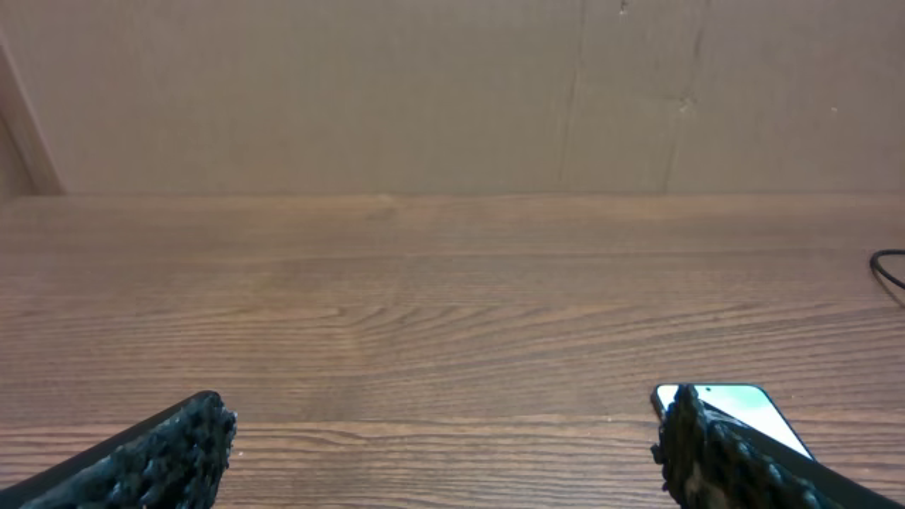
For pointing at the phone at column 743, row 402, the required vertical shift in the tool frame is down.
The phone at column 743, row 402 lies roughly 28.7 cm from the fingertips.
